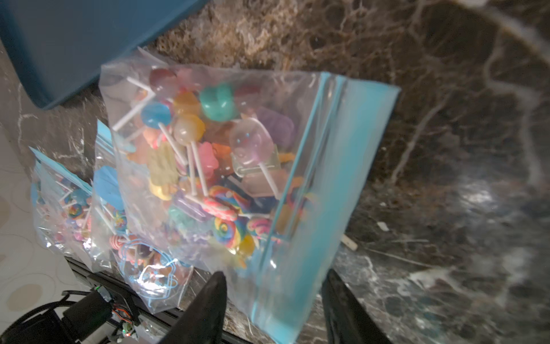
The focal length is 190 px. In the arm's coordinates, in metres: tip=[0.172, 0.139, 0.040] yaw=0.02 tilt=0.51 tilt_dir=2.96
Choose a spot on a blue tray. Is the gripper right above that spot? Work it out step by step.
Blue tray: at (60, 37)
Where the gripper would land: (300, 238)
Offset right in the picture ≈ -0.239 m
Offset up in the picture ≈ 0.125 m
Picture right, in the arm's axes = (cos(yaw), sin(yaw)) = (cos(0.02), sin(0.02)) = (1.000, 0.020)
Picture up, in the arm's axes = (-sin(yaw), cos(yaw)) = (-0.020, 1.000)
Move = offset right × picture right + offset up × picture up = -0.239 × (1.000, 0.020) + 0.125 × (-0.020, 1.000) = (-0.241, 0.120) m
New position = tip + move = (0.172, 0.139) + (-0.241, 0.120) = (-0.069, 0.259) m
Length of the move = √((-0.241)² + 0.120²) = 0.269 m
Lined up (within 0.02 m)? 0.269 ≥ 0.02, so no
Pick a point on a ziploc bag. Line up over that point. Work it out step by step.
Ziploc bag: at (232, 204)
Where the gripper would land: (300, 238)
Offset right in the picture ≈ -0.031 m
Offset up in the picture ≈ 0.028 m
Picture right, in the arm's axes = (cos(yaw), sin(yaw)) = (cos(0.02), sin(0.02)) = (1.000, 0.020)
Picture up, in the arm's axes = (-sin(yaw), cos(yaw)) = (-0.020, 1.000)
Move = offset right × picture right + offset up × picture up = -0.031 × (1.000, 0.020) + 0.028 × (-0.020, 1.000) = (-0.032, 0.027) m
New position = tip + move = (0.172, 0.139) + (-0.032, 0.027) = (0.140, 0.166) m
Length of the move = √((-0.032)² + 0.027²) = 0.042 m
Already lined up (within 0.02 m)? 0.042 ≥ 0.02, so no
